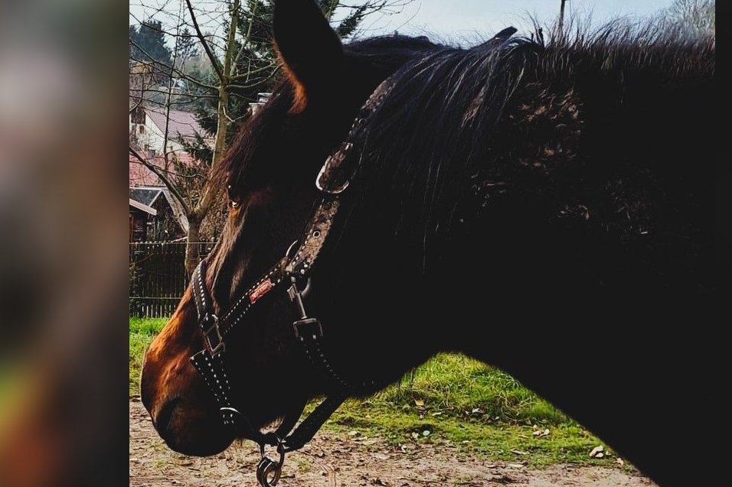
the black halter @ x=298, y=290 length estimate (metres): 0.6
the black halter @ x=298, y=290 width across (metres): 0.3
